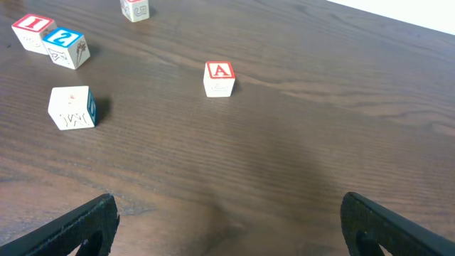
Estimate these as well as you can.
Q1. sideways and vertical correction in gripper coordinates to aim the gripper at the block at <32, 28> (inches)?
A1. left 8.3 and up 2.6

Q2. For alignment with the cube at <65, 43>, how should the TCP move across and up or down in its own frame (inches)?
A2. left 6.8 and up 2.0

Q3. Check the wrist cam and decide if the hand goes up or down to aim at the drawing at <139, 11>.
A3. up

